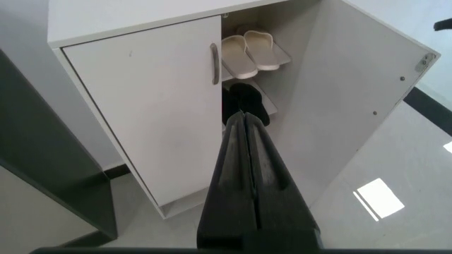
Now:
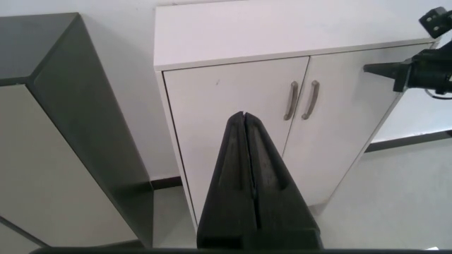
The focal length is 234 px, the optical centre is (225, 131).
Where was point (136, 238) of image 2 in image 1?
[96, 229]
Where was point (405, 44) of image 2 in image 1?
out of view
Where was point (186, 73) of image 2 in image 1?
[91, 48]
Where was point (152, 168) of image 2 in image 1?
[100, 159]
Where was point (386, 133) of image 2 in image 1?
hidden
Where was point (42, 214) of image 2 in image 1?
out of view
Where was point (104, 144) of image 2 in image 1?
[28, 142]
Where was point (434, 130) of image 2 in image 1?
hidden
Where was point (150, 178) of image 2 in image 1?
[103, 169]
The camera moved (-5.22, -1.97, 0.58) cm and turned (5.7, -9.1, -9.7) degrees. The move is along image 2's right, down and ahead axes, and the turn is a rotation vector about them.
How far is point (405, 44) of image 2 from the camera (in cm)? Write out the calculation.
Same point in image 1: out of view, so can't triangulate
Estimated depth ≈ 37.6 cm
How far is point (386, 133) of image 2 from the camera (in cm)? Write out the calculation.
Same point in image 1: hidden, so can't triangulate
Estimated depth ≈ 102.5 cm
